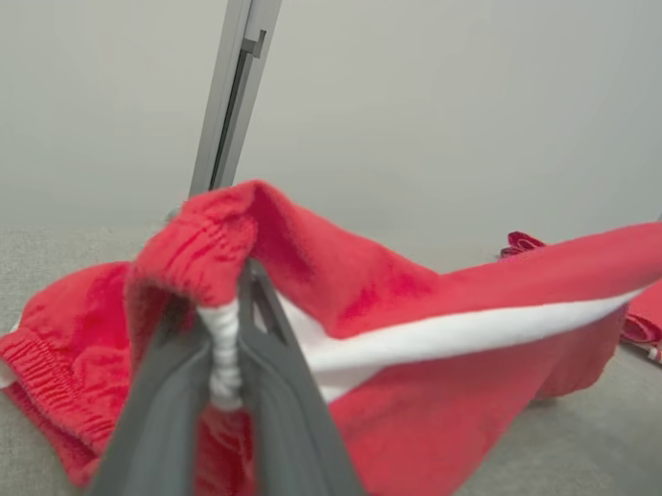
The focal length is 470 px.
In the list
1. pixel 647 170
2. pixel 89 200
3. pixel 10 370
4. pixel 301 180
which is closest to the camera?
pixel 10 370

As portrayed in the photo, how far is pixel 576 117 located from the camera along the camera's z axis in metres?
0.962

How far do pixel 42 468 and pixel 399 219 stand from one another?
78.8 cm

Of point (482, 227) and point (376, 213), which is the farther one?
point (482, 227)

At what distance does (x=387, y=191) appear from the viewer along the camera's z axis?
0.858m

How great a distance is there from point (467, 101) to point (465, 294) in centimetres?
74.4

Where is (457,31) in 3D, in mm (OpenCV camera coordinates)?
(185, -324, 740)

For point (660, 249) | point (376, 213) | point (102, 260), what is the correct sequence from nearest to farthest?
point (660, 249) < point (102, 260) < point (376, 213)

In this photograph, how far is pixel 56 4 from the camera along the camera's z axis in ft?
1.561

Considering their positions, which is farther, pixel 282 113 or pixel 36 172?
pixel 282 113

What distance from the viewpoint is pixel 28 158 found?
21.53 inches

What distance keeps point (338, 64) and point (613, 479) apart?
57.4 cm

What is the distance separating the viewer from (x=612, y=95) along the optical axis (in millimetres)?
975

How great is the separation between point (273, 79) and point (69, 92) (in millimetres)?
273

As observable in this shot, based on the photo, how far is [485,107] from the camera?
84.8 cm

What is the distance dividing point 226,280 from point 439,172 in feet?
2.752

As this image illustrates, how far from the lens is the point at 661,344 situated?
1.354 ft

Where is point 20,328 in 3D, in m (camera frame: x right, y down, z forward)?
(-0.133, 0.036, 0.182)

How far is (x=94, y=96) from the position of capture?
547 millimetres

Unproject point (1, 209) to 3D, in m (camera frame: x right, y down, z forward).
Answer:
(-0.441, -0.052, 0.562)

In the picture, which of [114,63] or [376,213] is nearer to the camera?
[114,63]

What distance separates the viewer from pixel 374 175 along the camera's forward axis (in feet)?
2.704

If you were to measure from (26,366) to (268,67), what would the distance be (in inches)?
21.63
